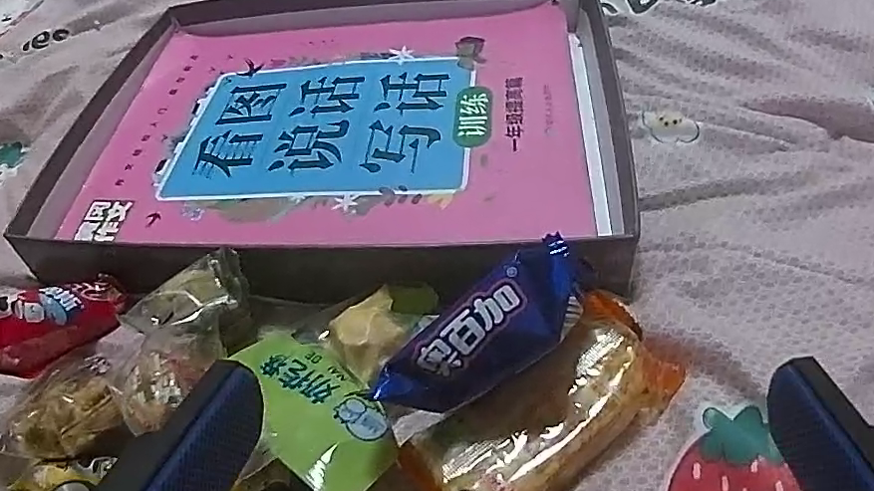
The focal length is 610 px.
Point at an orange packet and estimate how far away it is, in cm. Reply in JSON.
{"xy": [544, 436], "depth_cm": 17.3}
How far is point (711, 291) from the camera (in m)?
0.223
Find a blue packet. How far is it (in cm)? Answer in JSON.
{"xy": [490, 338], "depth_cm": 16.2}
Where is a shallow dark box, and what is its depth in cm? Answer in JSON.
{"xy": [620, 129], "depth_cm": 26.6}
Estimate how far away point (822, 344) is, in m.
0.198
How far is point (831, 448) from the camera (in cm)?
8.2
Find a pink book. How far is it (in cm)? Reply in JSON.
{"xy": [347, 140], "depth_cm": 30.6}
